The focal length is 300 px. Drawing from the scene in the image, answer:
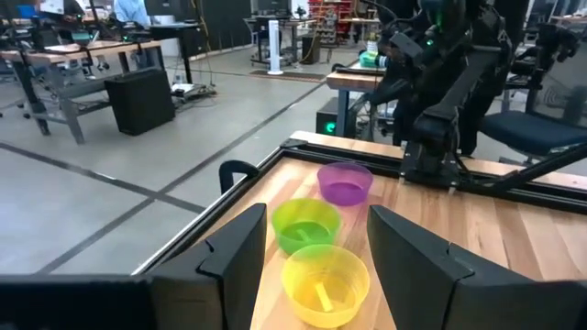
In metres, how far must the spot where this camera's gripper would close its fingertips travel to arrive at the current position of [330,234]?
0.433

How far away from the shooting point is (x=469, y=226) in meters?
0.549

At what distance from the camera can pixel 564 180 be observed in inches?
26.04

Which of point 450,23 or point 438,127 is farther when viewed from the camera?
point 438,127

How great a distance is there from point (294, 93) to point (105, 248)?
3.247 metres

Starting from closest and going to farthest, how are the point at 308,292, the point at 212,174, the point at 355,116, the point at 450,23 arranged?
the point at 308,292 < the point at 450,23 < the point at 355,116 < the point at 212,174

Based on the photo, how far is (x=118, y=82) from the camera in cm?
290.9

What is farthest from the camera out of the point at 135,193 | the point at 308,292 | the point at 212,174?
the point at 212,174

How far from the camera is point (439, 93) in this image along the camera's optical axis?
54.1 cm

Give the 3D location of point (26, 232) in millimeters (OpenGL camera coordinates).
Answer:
(-1679, -404, -1834)

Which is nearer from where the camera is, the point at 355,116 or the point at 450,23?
the point at 450,23

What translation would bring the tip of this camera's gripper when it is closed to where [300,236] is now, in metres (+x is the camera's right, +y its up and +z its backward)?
(-0.001, -0.103, -0.424)

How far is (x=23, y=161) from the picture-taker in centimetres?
264.6

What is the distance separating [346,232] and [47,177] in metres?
2.825

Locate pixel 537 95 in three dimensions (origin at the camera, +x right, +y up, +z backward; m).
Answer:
(1.592, 0.474, -1.936)

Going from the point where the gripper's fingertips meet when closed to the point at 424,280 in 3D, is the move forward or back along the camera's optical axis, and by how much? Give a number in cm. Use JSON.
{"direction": "back", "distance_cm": 4.2}

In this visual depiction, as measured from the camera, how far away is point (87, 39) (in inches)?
125.90

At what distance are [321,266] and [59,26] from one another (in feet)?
12.851

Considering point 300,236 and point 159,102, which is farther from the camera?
point 159,102

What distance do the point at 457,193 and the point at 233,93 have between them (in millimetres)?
4175

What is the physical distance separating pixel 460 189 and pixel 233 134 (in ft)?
8.861

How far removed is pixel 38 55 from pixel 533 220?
3657 millimetres

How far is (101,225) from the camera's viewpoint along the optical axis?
1.870 meters

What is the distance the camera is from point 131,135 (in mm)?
3146

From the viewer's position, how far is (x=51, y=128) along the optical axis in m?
3.317

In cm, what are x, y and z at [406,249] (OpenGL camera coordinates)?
(2.8, -2.1, -7.5)

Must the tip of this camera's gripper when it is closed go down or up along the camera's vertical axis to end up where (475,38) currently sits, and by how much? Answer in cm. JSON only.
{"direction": "up", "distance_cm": 23.2}
